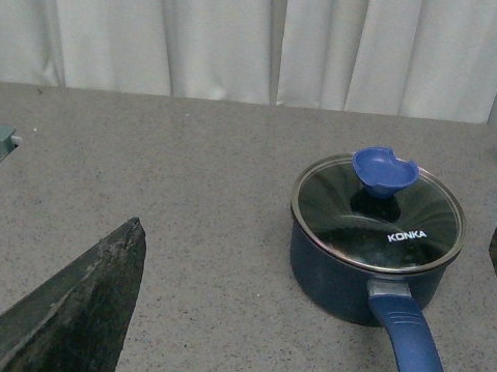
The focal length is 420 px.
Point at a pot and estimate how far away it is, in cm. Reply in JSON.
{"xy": [370, 255], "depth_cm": 34.8}
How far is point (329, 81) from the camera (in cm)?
73.4
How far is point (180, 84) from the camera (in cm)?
76.4
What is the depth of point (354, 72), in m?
0.704
